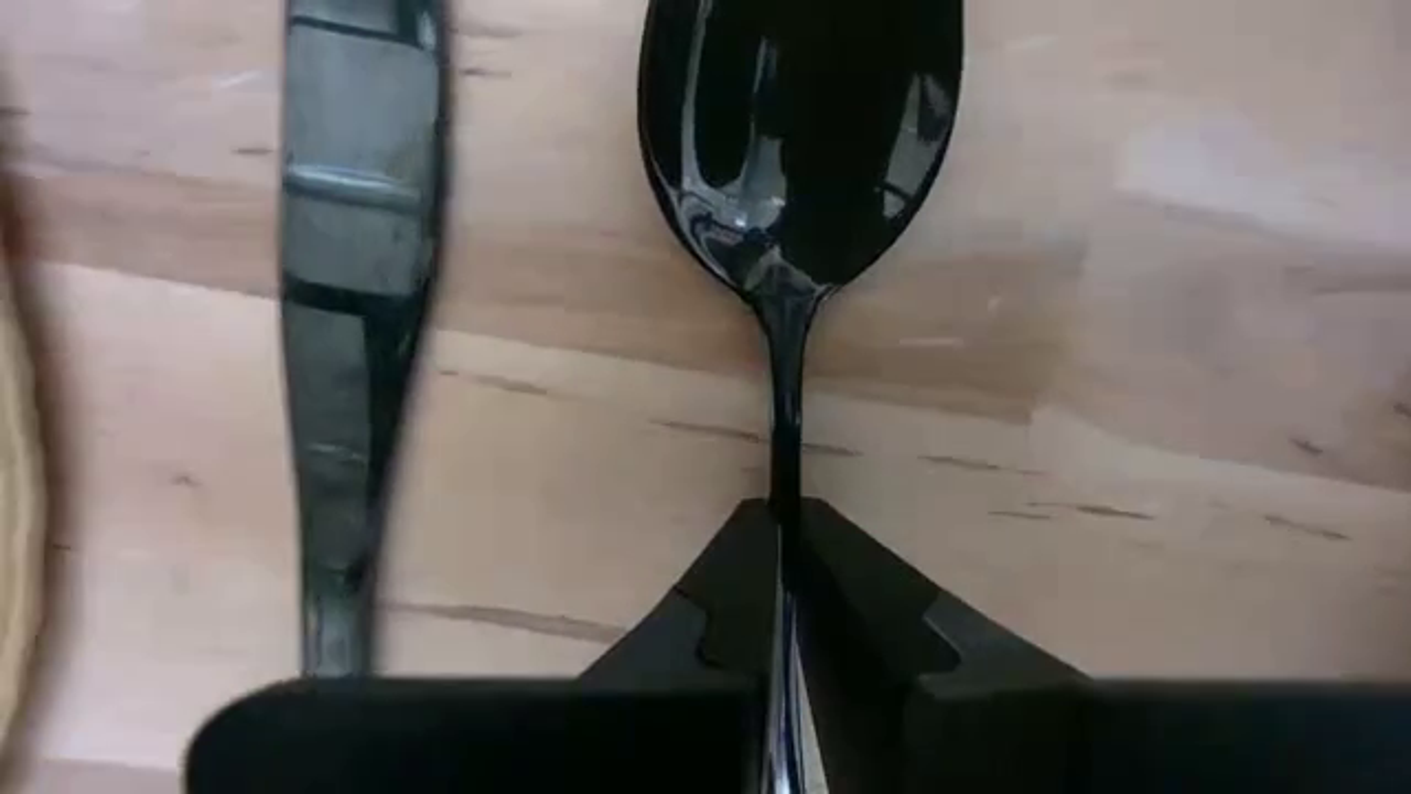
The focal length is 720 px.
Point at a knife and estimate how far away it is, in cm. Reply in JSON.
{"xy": [353, 331], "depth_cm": 9.8}
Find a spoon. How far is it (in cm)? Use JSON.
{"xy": [799, 133], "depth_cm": 8.4}
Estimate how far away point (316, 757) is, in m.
0.035
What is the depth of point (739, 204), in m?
0.086
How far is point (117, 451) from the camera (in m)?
0.103
